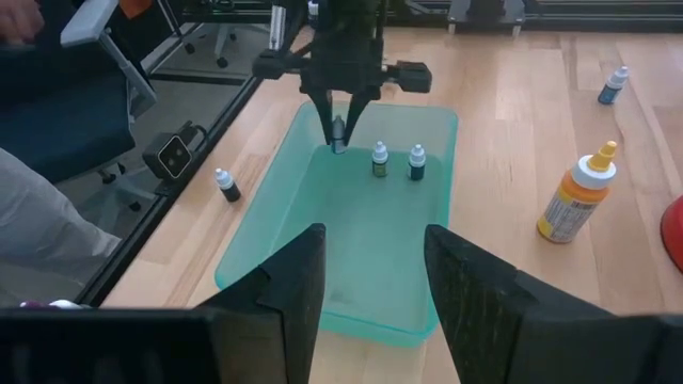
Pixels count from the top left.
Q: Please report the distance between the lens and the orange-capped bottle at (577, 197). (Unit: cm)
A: 29.0 cm.
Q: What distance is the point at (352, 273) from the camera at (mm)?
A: 347 mm.
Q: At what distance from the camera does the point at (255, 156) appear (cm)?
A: 47.6 cm.
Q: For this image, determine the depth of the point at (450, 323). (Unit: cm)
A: 8.7 cm.
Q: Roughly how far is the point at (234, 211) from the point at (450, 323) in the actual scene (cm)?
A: 36.4 cm.
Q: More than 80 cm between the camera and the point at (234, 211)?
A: No.
